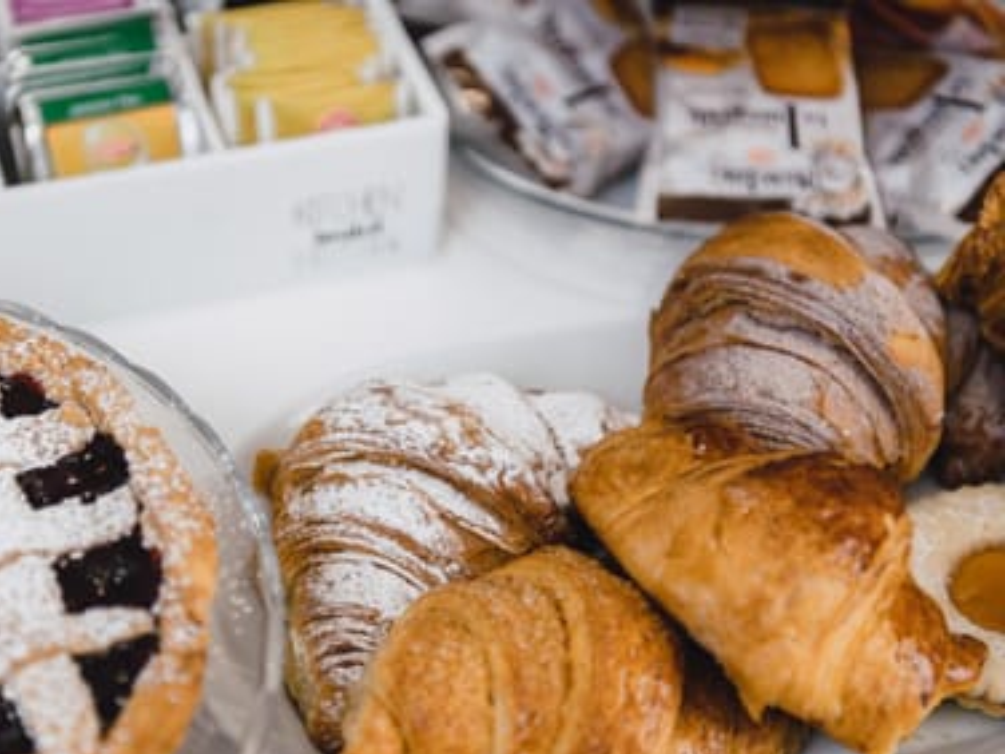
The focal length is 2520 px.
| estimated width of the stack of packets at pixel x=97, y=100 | 6 cm |
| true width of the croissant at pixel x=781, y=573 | 7 cm |
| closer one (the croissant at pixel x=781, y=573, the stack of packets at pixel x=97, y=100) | the croissant |
